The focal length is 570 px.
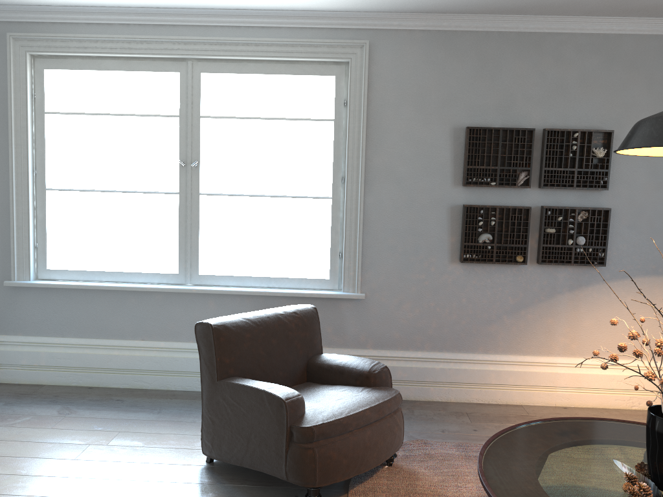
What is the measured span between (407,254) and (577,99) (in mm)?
1603

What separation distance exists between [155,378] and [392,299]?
185 centimetres

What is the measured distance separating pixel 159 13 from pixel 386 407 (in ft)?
10.1

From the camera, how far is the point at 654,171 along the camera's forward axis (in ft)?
13.2

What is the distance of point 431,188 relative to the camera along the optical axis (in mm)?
4107

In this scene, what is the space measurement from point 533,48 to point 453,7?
0.67m

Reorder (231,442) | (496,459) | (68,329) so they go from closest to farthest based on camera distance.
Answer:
1. (496,459)
2. (231,442)
3. (68,329)

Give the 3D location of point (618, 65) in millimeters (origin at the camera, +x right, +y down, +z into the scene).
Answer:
(1994, -1249, 3987)

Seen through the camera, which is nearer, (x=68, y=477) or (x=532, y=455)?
(x=532, y=455)

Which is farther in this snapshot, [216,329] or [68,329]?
[68,329]

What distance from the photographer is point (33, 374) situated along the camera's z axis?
4295mm

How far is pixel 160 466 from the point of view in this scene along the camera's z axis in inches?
122

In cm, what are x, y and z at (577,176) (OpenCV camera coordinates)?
(173, -48, 404)

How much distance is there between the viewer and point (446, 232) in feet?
13.6

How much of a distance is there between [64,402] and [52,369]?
0.43 metres

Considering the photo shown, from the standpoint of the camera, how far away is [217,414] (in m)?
2.99

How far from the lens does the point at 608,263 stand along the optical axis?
4108 mm

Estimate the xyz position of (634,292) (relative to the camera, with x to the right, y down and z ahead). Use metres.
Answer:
(2.17, 0.34, 4.12)

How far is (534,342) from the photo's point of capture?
4.18 meters

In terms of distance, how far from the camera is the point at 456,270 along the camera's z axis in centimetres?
415

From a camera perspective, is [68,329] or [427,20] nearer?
[427,20]

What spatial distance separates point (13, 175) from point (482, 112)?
134 inches

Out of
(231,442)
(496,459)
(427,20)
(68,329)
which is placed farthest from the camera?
(68,329)
